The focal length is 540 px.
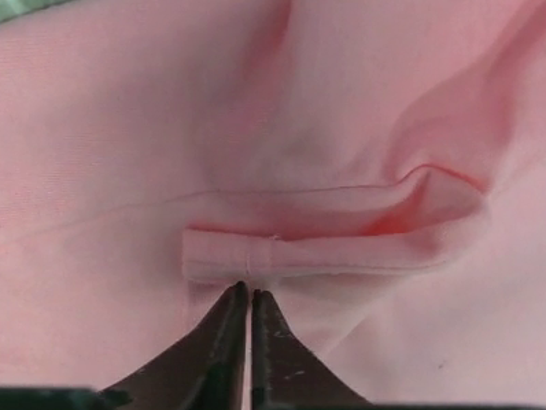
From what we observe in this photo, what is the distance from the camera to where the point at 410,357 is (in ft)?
0.64

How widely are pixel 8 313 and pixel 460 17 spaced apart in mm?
134

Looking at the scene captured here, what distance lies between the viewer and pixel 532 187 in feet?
0.55

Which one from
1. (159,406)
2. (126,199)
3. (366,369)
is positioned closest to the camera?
(159,406)

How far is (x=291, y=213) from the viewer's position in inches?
5.52

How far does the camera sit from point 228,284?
148mm

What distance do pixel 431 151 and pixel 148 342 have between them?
0.10 m

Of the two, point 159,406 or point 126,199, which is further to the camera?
point 126,199

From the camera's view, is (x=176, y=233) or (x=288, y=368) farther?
(x=176, y=233)

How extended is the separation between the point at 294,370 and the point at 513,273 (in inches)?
5.10

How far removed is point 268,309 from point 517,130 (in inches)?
2.85

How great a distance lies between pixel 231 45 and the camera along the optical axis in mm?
116

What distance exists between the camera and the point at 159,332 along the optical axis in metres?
0.15

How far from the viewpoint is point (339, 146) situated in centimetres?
13.2

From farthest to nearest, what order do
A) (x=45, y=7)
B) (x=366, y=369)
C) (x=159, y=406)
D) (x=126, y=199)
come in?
(x=366, y=369) > (x=126, y=199) > (x=45, y=7) > (x=159, y=406)

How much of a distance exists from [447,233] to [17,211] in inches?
4.06

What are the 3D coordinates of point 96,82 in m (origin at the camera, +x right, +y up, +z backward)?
(-0.037, 0.025, -0.114)

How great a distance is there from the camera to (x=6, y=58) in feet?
0.35

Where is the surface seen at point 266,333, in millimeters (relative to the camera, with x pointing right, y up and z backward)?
(-1, -25, -105)

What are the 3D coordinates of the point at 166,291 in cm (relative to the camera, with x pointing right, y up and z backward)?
(-3.0, -2.4, -14.8)

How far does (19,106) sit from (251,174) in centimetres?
5.3

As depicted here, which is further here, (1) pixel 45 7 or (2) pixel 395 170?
(2) pixel 395 170

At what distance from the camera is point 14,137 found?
0.12 meters
